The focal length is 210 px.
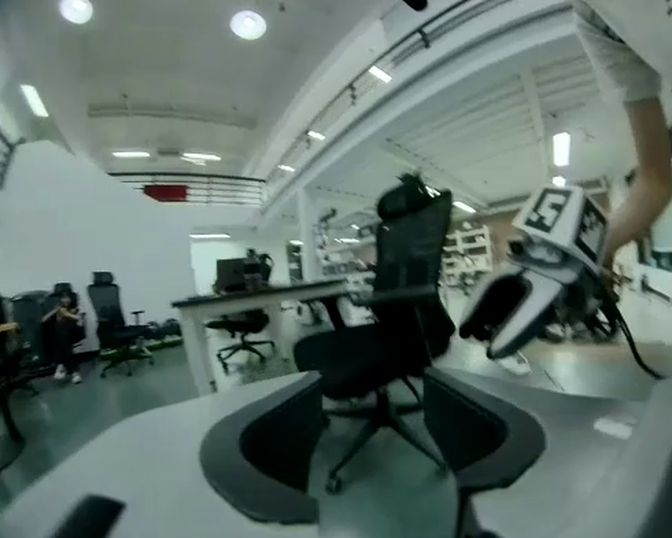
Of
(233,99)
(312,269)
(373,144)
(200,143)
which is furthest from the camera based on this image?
(200,143)

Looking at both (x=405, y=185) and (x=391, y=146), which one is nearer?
(x=405, y=185)

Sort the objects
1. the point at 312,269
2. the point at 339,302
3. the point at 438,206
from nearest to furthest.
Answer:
the point at 438,206, the point at 339,302, the point at 312,269

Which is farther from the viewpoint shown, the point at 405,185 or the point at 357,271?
the point at 357,271

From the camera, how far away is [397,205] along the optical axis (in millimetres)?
915

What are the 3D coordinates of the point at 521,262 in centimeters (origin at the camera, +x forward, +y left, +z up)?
(18.2, -21.1, 0.8)

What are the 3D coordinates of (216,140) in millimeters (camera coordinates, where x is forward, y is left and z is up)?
(5794, 3976, 4088)

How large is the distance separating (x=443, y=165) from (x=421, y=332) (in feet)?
12.122

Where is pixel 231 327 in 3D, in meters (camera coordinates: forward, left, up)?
(1.893, 1.015, -0.549)

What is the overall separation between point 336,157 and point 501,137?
2395mm

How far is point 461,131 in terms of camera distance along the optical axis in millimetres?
2144

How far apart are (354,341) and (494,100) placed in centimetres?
276.9

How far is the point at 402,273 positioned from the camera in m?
0.819

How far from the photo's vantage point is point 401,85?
1.611m

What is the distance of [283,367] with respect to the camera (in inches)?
68.12

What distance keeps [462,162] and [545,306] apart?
12.939ft

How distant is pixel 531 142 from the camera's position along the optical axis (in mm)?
1999

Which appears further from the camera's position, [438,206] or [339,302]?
[339,302]

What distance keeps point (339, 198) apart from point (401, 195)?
374.5cm

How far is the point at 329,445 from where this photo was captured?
29.51 inches

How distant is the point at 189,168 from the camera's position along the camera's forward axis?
6421 mm

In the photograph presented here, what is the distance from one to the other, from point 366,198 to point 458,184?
211.2cm

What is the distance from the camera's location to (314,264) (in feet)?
10.848
